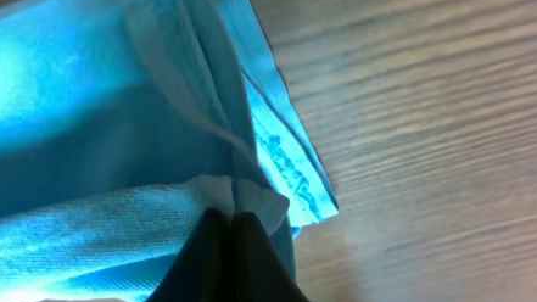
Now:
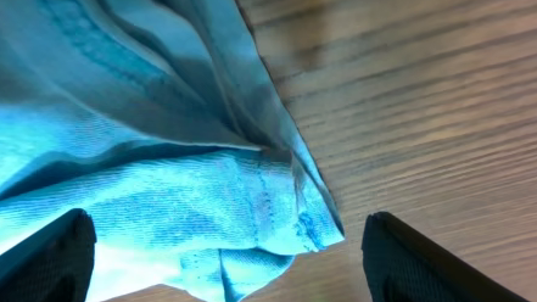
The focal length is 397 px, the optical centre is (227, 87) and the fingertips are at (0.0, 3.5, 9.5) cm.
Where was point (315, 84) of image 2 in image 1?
[314, 88]
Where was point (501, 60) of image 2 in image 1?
[440, 73]
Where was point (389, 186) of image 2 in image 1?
[372, 173]
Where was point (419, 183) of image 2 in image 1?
[396, 170]
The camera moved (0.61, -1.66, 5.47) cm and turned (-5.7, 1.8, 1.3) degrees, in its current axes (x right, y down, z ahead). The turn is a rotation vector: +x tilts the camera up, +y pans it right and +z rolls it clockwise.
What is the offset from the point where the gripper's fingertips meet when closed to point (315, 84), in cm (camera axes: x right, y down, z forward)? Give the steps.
Same point in image 1: (314, 88)
Lens distortion: small
Without the rotation = (314, 88) rotated by (5.7, -1.8, -1.3) degrees = (301, 47)
Disparity in y = 47 − 84 = -37 px
Pixels from centre = 47 − 87 = -40 px
Depth = (focal length × move down − pixels from centre × move ahead) ÷ disparity = (397 × (-1.66) − (-40) × 5.47) ÷ (-37) = (-659.02 − (-218.8)) ÷ (-37) = -440.22 ÷ (-37) = 11.9 cm
Right of the camera = (x − centre x) × depth ÷ focal length = (315 − 227) × 11.9 ÷ 397 = 2.6 cm
Down from the camera = (y − centre y) × depth ÷ focal length = (84 − 87) × 11.9 ÷ 397 = -0.1 cm
Offset = (right, down, depth) − fingertips = (2.6, -0.1, 11.9) − (0.0, 3.5, 9.5) = (2.6, -3.6, 2.4) cm
Between the fingers? no
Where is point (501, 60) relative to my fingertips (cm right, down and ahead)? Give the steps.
Same point in image 1: (440, 73)
Lens distortion: small
Without the rotation = (440, 73) rotated by (5.7, -1.8, -1.3) degrees = (425, 29)
Disparity in x = 425 − 501 = -76 px
Pixels from centre = 425 − 227 = 198 px
Depth = (focal length × move right − pixels from centre × move ahead) ÷ disparity = (397 × 0.61 − 198 × 5.47) ÷ (-76) = (242.17 − 1083.06) ÷ (-76) = -840.89 ÷ (-76) = 11.1 cm
Right of the camera = (x − centre x) × depth ÷ focal length = (501 − 227) × 11.1 ÷ 397 = 7.7 cm
Down from the camera = (y − centre y) × depth ÷ focal length = (60 − 87) × 11.1 ÷ 397 = -0.8 cm
Offset = (right, down, depth) − fingertips = (7.7, -0.8, 11.1) − (0.0, 3.5, 9.5) = (7.7, -4.3, 1.6) cm
Between the fingers? no
